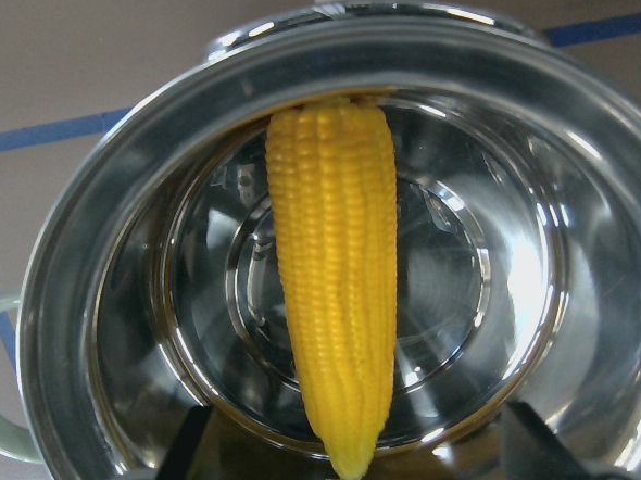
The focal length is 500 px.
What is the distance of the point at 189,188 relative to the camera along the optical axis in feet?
0.660

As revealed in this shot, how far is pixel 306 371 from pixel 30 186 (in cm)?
19.1

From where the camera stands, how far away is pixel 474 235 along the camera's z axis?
9.96 inches

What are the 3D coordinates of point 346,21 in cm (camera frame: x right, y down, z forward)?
(0.7, -6.0, 13.8)

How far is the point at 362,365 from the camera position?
0.214m

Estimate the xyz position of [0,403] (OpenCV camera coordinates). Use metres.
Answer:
(-0.211, 0.108, 0.331)

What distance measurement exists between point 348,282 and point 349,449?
0.266 feet

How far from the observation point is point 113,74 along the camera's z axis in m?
0.263

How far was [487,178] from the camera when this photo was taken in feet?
0.763

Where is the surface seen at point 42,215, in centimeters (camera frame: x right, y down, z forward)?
(-16.0, -1.4, 28.8)

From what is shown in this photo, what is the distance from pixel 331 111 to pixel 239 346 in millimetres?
140

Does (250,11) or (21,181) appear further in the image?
(21,181)

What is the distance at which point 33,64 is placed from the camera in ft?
0.858

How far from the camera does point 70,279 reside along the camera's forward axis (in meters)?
0.157

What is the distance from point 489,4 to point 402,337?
177 millimetres

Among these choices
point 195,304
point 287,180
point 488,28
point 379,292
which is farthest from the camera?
point 195,304

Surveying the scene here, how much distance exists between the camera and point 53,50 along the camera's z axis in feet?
0.851

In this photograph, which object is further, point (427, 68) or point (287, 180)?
point (287, 180)

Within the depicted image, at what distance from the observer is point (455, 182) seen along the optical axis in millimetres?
241

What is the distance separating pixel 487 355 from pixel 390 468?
0.250 feet

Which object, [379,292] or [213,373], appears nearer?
[379,292]

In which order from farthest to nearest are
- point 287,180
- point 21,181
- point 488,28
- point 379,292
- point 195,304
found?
point 21,181
point 195,304
point 379,292
point 287,180
point 488,28

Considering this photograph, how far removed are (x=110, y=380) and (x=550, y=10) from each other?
26.8 centimetres
